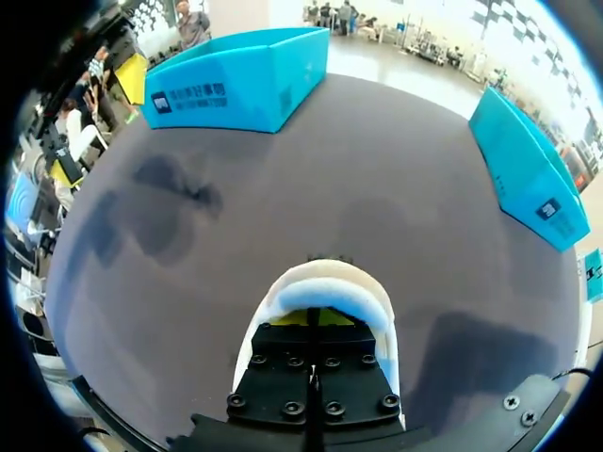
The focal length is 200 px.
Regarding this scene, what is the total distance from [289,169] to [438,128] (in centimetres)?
33.4

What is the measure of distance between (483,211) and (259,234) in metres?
0.33

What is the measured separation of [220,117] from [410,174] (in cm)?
31.3

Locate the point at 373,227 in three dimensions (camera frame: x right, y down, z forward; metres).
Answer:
(0.064, -0.005, 0.211)

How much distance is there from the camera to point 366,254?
7.77 inches

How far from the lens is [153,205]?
21.7cm

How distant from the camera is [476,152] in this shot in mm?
300

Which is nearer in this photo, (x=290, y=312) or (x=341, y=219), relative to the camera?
(x=290, y=312)

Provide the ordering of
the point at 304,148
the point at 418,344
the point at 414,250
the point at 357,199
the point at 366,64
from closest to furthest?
the point at 418,344 < the point at 414,250 < the point at 357,199 < the point at 304,148 < the point at 366,64

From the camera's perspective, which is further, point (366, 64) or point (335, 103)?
point (366, 64)

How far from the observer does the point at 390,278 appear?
187 mm

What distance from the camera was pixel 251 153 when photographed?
0.26 metres

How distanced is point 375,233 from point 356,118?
0.22m

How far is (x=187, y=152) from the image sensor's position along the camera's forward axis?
26.3 cm

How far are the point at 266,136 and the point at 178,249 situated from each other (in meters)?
0.20

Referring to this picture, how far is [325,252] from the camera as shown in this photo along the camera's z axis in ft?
0.65

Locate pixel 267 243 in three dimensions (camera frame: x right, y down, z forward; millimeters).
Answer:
(-49, 12, 199)

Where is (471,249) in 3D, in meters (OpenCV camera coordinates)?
(0.208, 0.023, 0.203)

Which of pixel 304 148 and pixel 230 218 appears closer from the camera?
pixel 230 218

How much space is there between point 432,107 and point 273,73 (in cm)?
41.0

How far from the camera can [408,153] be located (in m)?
0.27

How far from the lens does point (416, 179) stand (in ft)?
0.81

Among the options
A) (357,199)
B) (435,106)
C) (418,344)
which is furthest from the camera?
(435,106)
